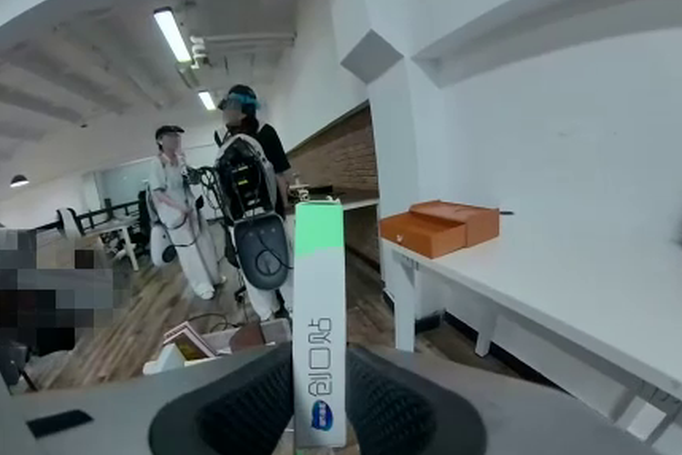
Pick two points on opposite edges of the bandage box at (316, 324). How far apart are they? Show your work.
Real size ≈ 2.3 cm
Edge pixels: (293, 324), (345, 324)
Apparent size = 345 − 293 = 52 px
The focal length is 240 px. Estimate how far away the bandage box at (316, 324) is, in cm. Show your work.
Distance = focal length × real size ÷ apparent size = 240 × 2.3 ÷ 52 = 10.6 cm
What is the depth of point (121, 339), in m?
1.64
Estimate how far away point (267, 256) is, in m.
1.40
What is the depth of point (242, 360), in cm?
8.6
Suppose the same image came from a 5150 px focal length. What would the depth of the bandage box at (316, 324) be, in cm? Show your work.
Distance = focal length × real size ÷ apparent size = 5150 × 2.3 ÷ 52 = 227.8 cm
